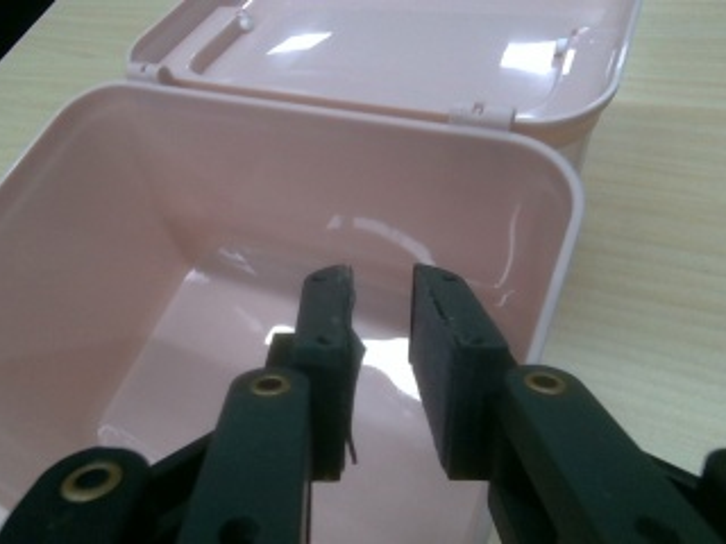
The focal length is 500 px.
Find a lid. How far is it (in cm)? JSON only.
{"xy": [234, 53], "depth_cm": 26.9}
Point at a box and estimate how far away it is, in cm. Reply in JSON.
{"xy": [76, 329], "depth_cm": 25.3}
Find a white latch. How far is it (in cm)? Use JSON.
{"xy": [470, 114], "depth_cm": 15.8}
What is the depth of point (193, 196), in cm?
27.6
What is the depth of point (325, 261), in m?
0.284
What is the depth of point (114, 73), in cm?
45.6
